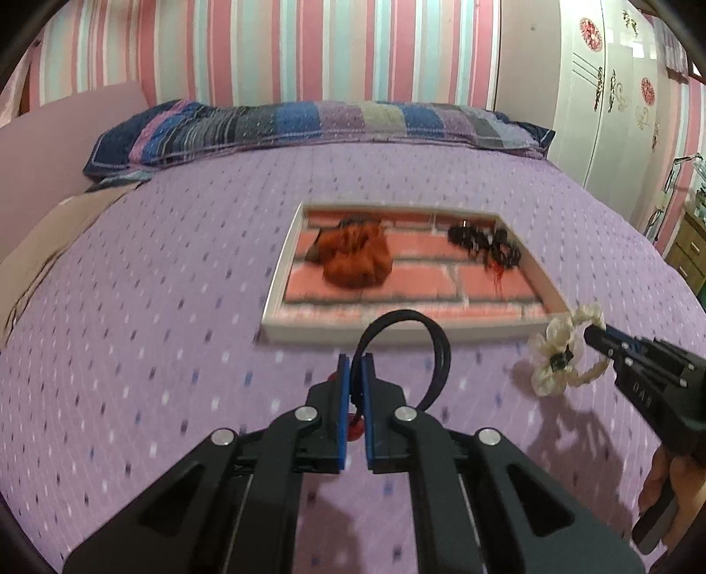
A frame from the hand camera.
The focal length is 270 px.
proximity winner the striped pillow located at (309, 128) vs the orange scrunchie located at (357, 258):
The orange scrunchie
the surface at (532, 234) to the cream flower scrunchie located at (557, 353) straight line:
348 mm
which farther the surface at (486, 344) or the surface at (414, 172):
The surface at (414, 172)
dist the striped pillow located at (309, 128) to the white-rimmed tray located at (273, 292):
850 mm
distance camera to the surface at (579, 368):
216 mm
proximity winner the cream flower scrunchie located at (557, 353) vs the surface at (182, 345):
The cream flower scrunchie located at (557, 353)
